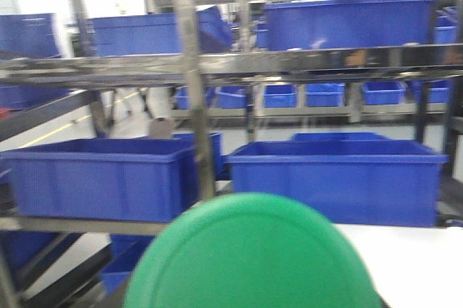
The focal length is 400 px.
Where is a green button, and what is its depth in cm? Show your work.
Pixel: (253, 295)
Edges: (126, 289), (375, 289)
Span in the image = 375 − 126 = 249 px
Real span ≈ 4.3 cm
Distance from the camera = focal length × real span ÷ span in the image = 400 × 4.3 ÷ 249 = 6.9 cm
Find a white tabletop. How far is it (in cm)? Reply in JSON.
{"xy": [451, 281], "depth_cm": 65.0}
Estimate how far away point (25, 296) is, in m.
1.291
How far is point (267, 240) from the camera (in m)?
0.069
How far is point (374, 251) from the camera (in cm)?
74.0
